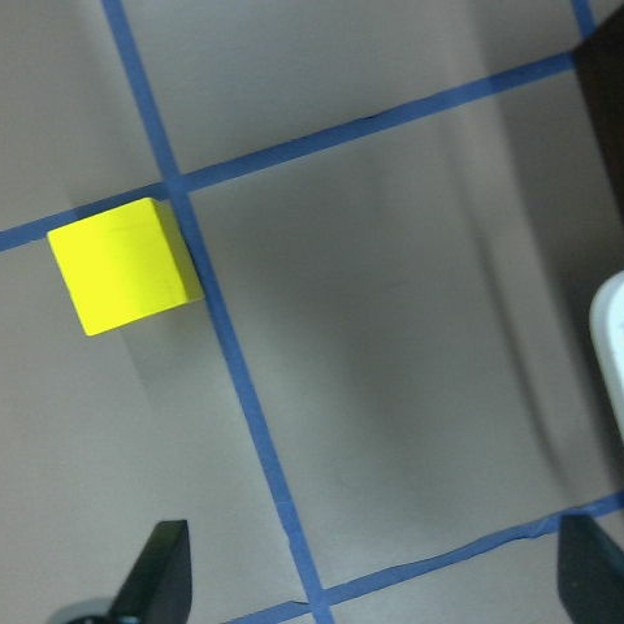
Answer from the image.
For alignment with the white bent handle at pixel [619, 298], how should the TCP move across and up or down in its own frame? 7.7 centimeters to the right, 5.9 centimeters up
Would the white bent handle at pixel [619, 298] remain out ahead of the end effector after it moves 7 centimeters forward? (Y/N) N
